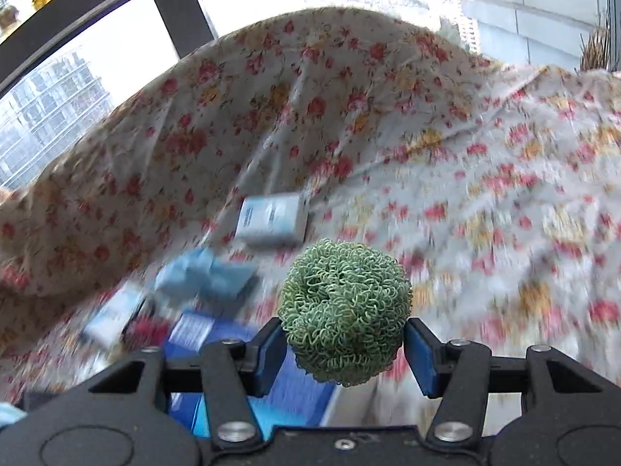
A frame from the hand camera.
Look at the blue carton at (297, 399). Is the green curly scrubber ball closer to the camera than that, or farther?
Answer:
closer
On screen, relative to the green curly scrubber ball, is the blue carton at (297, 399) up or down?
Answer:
down
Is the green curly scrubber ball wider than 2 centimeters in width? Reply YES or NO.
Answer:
YES
